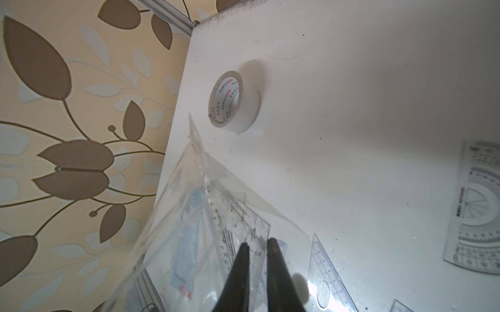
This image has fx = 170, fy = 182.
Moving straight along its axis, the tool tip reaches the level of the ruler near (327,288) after 54 mm.
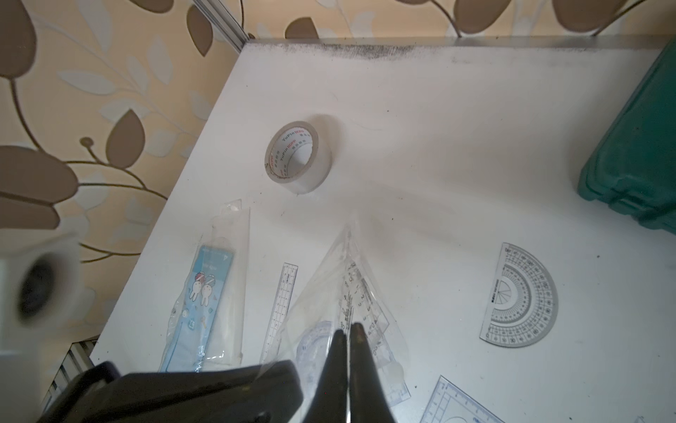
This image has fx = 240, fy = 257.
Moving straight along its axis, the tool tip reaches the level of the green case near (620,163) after 131 mm.
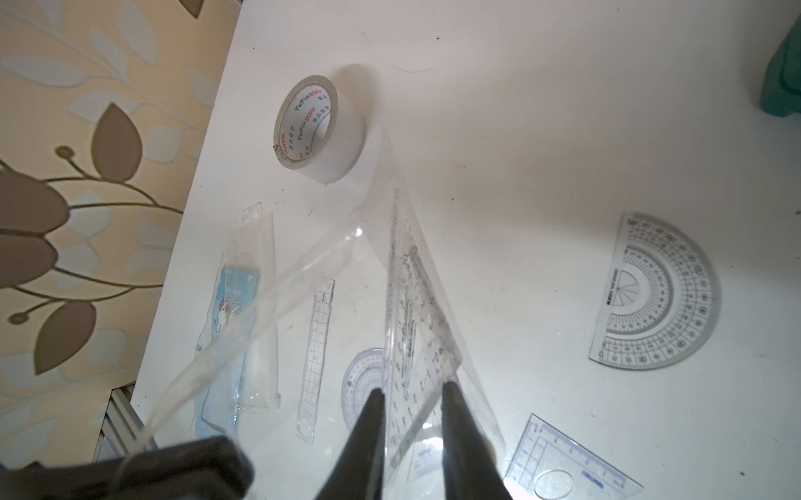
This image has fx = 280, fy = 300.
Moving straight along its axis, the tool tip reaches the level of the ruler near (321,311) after 184 mm.
